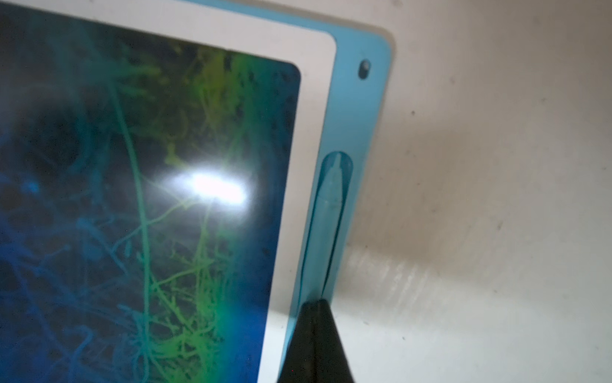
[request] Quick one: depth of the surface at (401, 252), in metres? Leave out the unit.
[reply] 0.100
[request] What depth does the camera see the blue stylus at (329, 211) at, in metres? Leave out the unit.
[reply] 0.087
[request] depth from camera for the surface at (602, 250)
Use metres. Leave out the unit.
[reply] 0.093
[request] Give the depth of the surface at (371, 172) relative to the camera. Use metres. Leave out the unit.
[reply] 0.086
